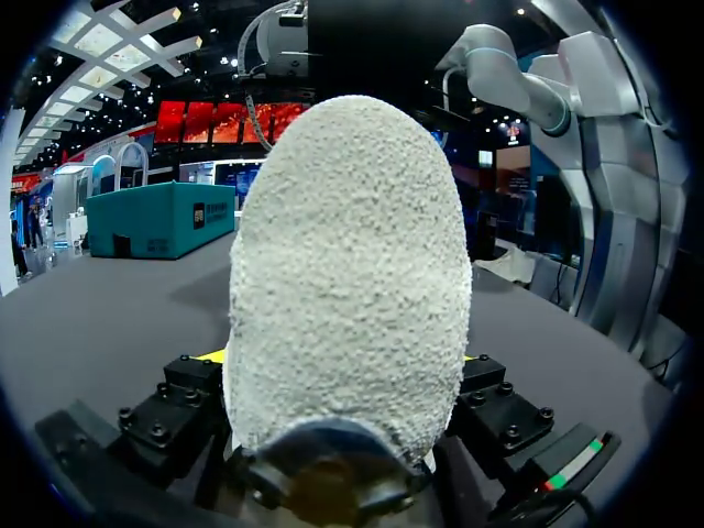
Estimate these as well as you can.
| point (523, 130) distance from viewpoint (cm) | 309 |
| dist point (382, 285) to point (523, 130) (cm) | 545 |
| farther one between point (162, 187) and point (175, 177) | point (175, 177) |
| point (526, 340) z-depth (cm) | 17 |
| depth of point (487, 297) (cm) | 28 |
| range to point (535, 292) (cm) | 87 |
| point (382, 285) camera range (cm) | 5 |
